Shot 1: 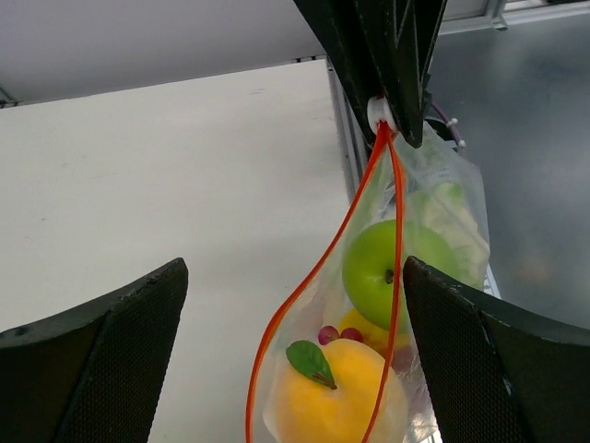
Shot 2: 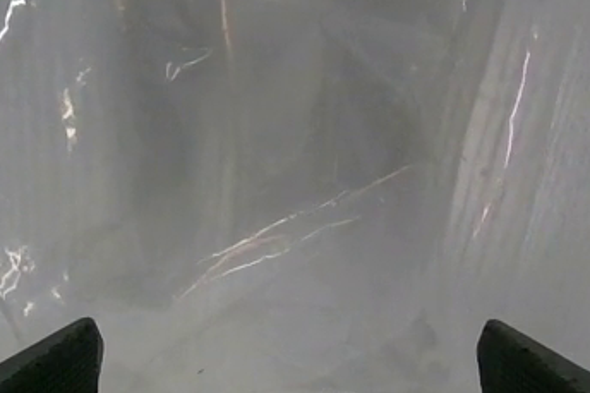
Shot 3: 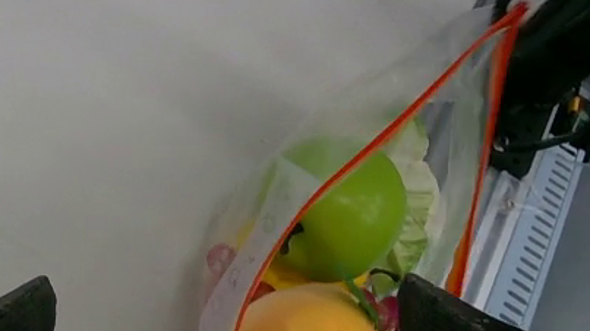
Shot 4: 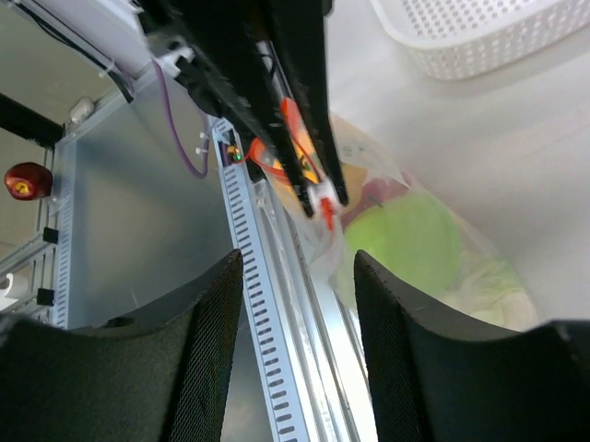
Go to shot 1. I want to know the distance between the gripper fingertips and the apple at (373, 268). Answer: about 10.4 cm
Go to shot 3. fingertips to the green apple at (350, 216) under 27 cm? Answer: yes
